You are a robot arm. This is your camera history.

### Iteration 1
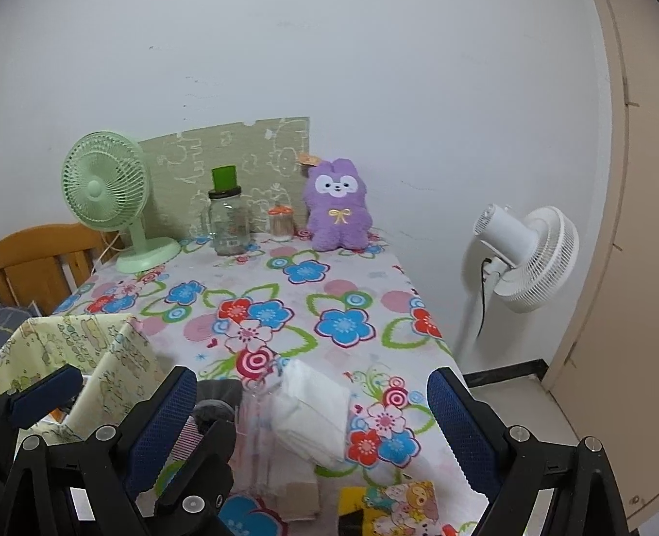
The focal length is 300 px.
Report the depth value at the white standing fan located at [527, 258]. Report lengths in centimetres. 60.8
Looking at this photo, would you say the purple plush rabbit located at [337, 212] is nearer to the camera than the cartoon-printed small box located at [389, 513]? no
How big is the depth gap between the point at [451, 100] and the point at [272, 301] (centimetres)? 18.2

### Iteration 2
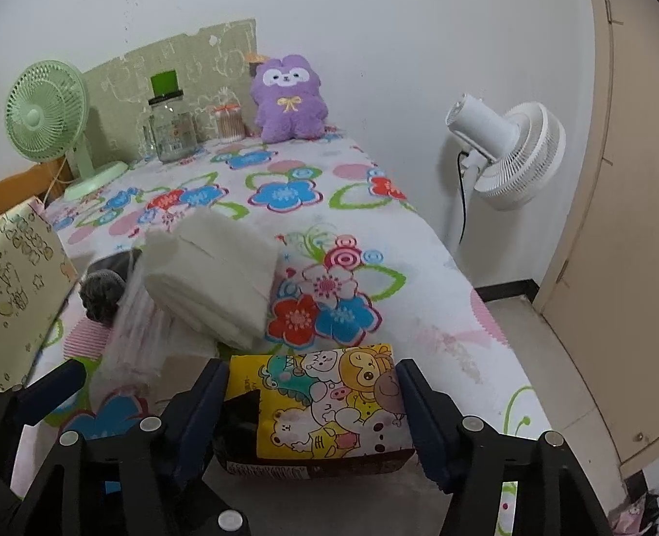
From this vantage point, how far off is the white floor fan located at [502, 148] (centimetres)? 53.5
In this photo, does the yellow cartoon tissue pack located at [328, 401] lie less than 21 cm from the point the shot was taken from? yes
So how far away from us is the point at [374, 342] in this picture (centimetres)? 16.2
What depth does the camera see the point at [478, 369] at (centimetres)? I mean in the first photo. 107.2

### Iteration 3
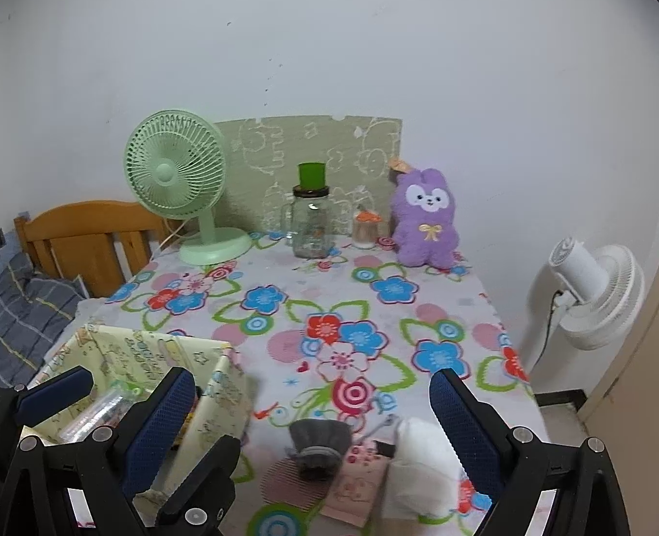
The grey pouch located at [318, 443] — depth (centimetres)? 22.5
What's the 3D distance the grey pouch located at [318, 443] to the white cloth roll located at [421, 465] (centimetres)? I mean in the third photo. 9.0

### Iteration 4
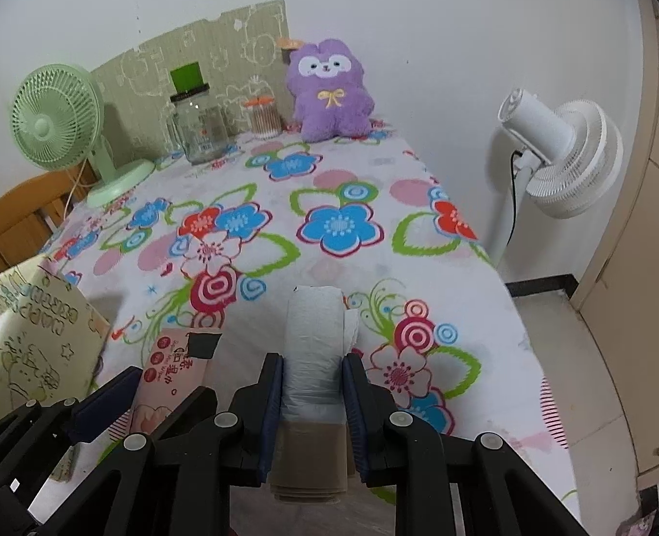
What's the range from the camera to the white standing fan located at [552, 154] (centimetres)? 44.7
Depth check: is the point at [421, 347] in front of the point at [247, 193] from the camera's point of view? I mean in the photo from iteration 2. yes
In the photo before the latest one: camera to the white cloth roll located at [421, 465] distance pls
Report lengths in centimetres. 18.5
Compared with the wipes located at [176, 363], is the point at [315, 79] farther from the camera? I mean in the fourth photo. yes
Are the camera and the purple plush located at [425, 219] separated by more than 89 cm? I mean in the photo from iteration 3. no
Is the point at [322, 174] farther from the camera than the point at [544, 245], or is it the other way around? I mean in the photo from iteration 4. point at [544, 245]
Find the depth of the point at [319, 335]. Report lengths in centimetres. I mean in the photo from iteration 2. 16.7
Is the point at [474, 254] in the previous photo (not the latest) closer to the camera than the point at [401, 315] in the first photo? no
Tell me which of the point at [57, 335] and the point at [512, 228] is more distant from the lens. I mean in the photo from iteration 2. point at [512, 228]
